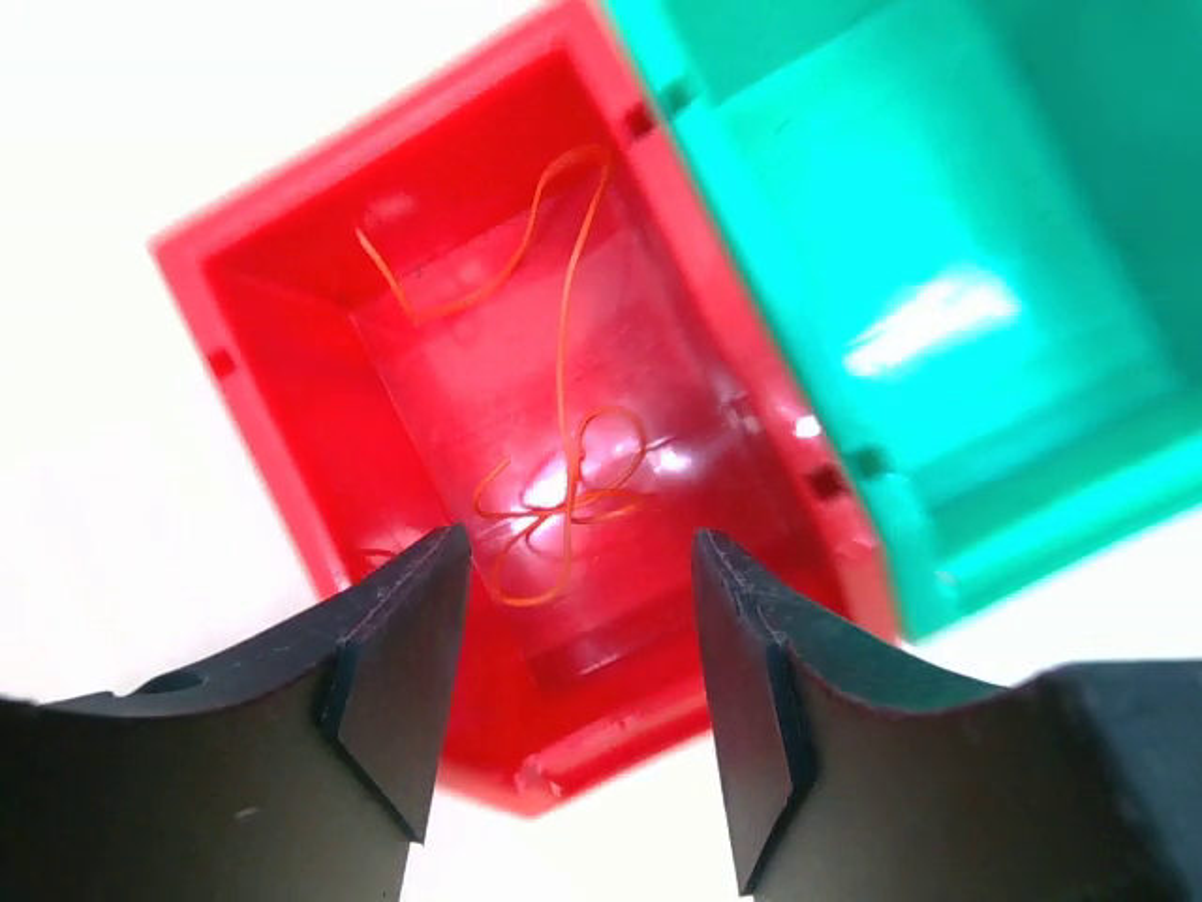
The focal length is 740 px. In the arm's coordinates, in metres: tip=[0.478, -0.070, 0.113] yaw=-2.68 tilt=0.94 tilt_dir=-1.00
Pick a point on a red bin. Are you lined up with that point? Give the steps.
Red bin: pixel (284, 433)
Going straight down, the gripper lands at: (628, 523)
Gap right in the image ≈ -0.075 m
Gap up in the image ≈ 0.025 m
Image right, in the arm's axes = (cos(yaw), sin(yaw)) = (cos(-2.68), sin(-2.68)) = (-0.895, -0.445)
Image up, in the arm's axes = (-sin(yaw), cos(yaw)) = (0.445, -0.895)
Move = gap right · image right + gap up · image up = -0.075 · (-0.895, -0.445) + 0.025 · (0.445, -0.895) = (0.078, 0.011) m
Goal = tip + move = (0.478, -0.070) + (0.078, 0.011) = (0.556, -0.059) m
Length of the move = √(0.078² + 0.011²) = 0.079 m
Lined up (within 0.02 m)? 0.079 ≥ 0.02, so no
